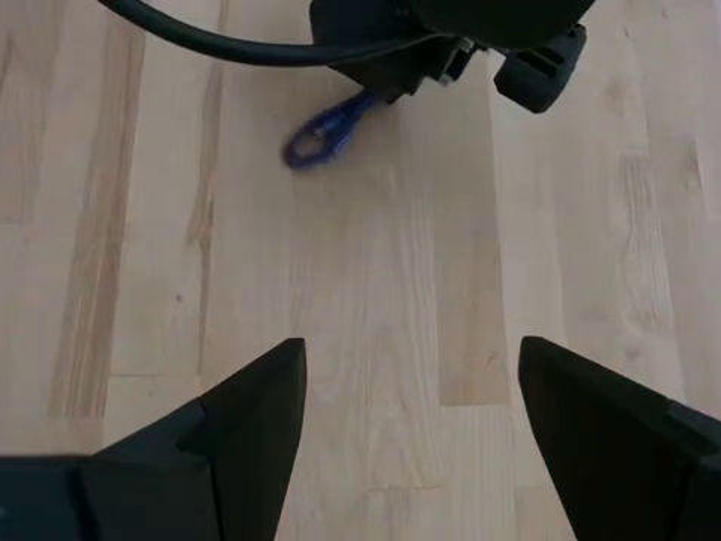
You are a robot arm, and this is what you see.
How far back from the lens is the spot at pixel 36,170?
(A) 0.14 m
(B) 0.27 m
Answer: (B)
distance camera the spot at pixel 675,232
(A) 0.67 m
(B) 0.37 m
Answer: (B)
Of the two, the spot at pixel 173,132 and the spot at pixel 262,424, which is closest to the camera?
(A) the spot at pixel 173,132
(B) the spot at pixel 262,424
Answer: (B)
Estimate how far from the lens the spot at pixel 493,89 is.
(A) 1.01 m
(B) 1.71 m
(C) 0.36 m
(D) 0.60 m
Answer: (C)
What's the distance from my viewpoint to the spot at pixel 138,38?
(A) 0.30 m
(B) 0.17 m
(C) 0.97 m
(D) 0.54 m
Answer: (A)
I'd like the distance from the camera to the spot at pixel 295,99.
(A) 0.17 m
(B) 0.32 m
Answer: (B)
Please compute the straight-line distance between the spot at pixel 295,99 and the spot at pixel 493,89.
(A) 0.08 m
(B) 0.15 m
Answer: (B)
